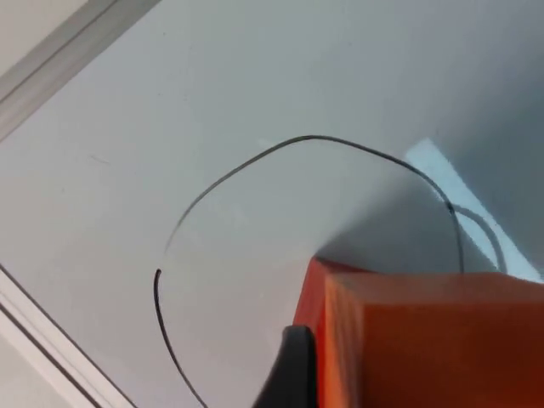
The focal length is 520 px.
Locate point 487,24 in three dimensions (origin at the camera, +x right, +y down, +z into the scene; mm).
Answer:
(86, -77, 213)

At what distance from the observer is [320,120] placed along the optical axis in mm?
210

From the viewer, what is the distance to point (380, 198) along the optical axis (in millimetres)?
212

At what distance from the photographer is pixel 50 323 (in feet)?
0.68

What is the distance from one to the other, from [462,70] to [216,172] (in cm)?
10.8

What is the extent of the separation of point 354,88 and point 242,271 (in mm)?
86

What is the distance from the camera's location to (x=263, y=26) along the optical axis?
20.8cm

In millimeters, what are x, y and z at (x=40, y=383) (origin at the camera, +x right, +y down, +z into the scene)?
(-95, 69, 213)

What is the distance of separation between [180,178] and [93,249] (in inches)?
1.75

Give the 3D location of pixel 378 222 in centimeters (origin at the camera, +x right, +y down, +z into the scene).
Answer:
(4.2, 0.4, 21.3)

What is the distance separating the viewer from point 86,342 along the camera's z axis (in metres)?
0.21

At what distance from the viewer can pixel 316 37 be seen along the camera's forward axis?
20.9cm

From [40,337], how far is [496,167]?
19.7cm

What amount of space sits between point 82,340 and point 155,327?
0.03 m

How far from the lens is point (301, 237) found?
0.692ft

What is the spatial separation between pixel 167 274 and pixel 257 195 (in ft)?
0.16

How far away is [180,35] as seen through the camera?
20.6 centimetres

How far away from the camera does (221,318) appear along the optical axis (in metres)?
0.21
